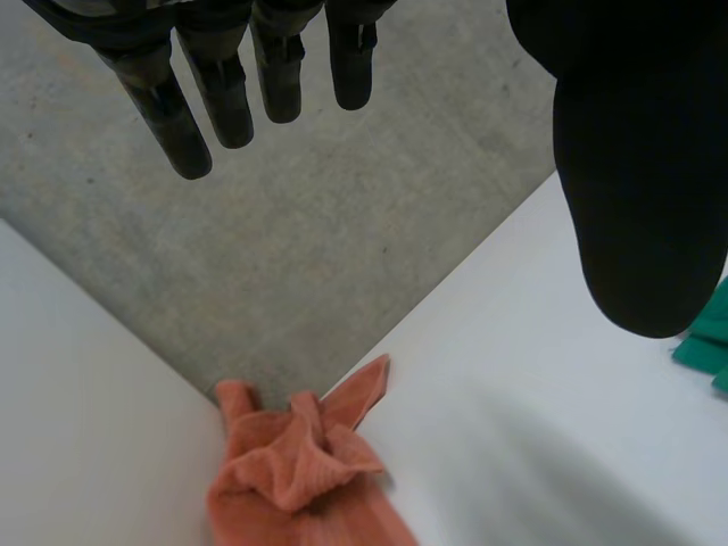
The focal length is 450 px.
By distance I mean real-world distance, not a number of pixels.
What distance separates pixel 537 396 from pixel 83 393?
44.9 cm

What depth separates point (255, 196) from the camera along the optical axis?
2.165 ft

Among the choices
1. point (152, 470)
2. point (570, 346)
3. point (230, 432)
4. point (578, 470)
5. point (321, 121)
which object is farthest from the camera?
point (321, 121)

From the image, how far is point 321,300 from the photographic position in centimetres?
69.7

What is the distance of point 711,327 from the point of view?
0.27 meters

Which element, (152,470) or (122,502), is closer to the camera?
(122,502)

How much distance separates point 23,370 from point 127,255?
252 mm

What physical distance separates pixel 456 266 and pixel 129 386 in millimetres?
491

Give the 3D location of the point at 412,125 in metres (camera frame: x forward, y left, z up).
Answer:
(0.675, -0.071, 0.229)

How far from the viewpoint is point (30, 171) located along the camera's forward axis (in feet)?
2.01

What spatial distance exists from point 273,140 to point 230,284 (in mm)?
224

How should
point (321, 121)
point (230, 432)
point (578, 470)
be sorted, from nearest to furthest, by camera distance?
point (578, 470)
point (230, 432)
point (321, 121)

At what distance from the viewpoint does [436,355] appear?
1.713 ft

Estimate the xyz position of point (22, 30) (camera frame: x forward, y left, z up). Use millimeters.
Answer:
(584, 451, 325)

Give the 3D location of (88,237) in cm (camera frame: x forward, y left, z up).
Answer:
(63.6, 39.8, 5.7)

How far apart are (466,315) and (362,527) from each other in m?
0.27

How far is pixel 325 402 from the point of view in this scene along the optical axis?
0.65 meters

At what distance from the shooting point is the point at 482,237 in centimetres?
71.4

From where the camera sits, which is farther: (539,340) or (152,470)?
(152,470)

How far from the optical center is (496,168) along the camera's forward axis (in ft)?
2.31

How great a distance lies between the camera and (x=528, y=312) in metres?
0.44

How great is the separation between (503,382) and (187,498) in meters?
0.35

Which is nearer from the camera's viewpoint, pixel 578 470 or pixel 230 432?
pixel 578 470
